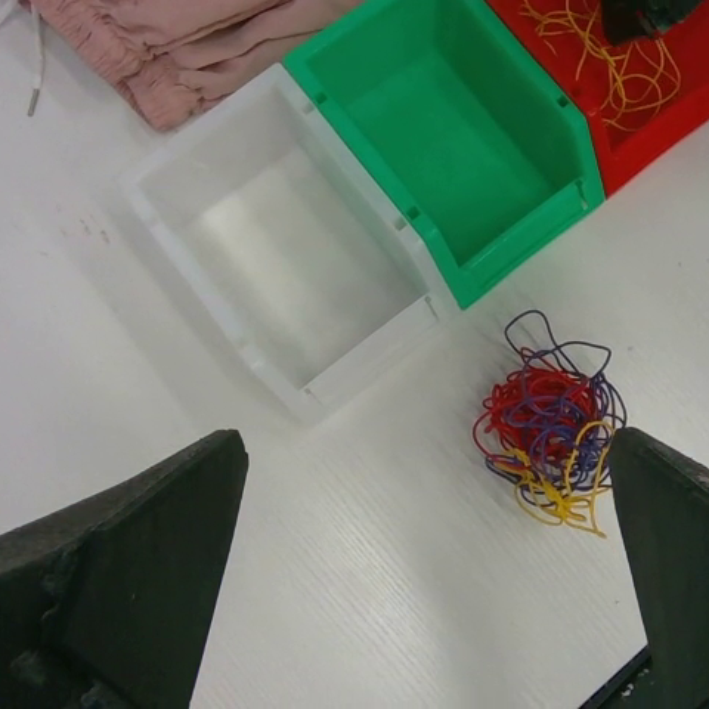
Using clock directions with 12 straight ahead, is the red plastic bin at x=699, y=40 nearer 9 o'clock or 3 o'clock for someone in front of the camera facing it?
9 o'clock
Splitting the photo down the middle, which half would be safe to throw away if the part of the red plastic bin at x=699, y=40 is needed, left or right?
left
